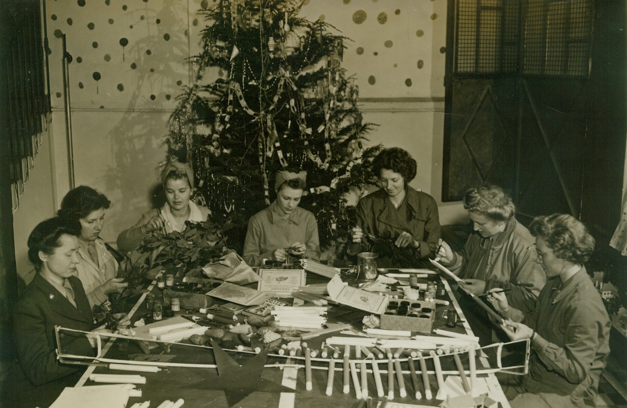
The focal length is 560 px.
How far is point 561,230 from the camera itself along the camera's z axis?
9.17ft

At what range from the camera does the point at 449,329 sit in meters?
2.81

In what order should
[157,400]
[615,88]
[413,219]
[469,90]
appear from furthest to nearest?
1. [469,90]
2. [413,219]
3. [615,88]
4. [157,400]

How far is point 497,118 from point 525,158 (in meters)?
0.78

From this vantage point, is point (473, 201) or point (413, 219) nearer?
point (473, 201)

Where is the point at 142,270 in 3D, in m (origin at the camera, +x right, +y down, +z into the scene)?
(-1.04, 0.40, 3.36)

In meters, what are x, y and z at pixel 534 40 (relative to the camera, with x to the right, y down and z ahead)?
(1.70, -1.26, 4.27)

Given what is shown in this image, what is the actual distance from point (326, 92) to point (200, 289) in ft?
8.44

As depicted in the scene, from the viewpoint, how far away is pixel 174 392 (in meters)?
2.36

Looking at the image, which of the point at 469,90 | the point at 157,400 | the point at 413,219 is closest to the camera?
the point at 157,400

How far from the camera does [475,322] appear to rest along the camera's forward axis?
3400 millimetres

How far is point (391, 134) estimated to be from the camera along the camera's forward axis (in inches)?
224

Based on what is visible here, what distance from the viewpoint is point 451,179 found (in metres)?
5.66

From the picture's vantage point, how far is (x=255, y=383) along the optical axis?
2400 millimetres

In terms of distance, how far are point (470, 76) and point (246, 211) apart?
2.51 meters

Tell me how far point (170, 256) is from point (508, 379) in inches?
80.3

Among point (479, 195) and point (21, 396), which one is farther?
point (479, 195)

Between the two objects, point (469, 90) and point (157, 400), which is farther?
point (469, 90)

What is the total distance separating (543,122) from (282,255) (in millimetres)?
2424

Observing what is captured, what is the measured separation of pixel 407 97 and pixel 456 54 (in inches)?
24.3

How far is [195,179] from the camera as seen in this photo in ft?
17.5

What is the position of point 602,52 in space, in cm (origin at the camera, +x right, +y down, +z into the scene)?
(176, -92, 338)

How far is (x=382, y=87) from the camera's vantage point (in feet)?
18.1
